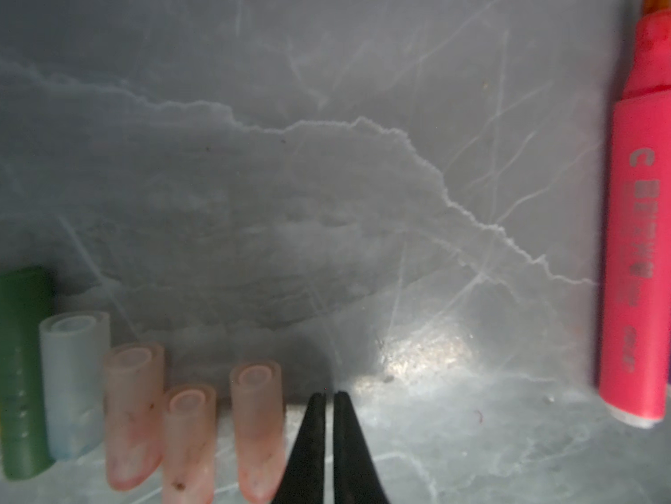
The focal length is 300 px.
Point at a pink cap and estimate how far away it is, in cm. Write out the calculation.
Position in the image: (256, 378)
Endpoints: (234, 434), (282, 431)
Apparent size = sqrt((282 - 234)^2 + (434 - 431)^2) = 48 px
Actual size ≈ 1.5 cm
Depth = focal length * actual size / apparent size = 300 * 1.5 / 48 = 9.4 cm
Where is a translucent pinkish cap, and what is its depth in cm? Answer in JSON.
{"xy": [187, 401], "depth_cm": 9.2}
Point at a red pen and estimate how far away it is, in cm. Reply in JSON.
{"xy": [655, 105], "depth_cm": 8.3}
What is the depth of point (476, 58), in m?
0.086
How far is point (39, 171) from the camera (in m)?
0.083
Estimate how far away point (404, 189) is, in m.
0.091
